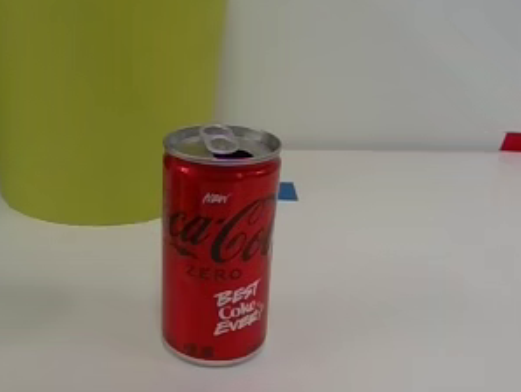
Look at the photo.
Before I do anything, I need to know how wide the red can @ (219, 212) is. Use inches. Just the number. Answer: 1.9
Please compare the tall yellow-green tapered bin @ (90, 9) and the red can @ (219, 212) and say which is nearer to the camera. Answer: red can
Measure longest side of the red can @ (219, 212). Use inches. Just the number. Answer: 4.3
